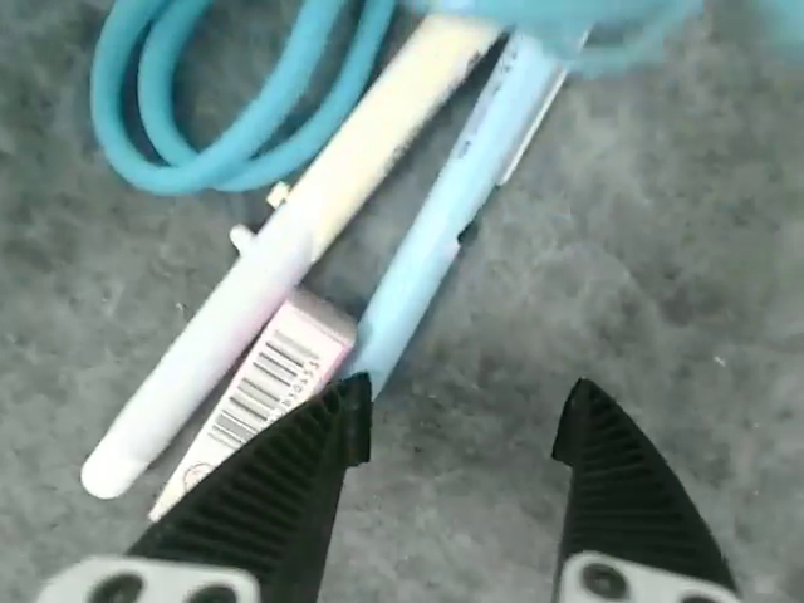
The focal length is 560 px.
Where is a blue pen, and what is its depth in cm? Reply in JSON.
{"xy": [440, 214], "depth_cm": 11.0}
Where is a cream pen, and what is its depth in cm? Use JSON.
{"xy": [295, 226], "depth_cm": 10.8}
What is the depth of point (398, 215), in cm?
11.8
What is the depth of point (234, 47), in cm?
10.8
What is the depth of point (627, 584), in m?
0.07
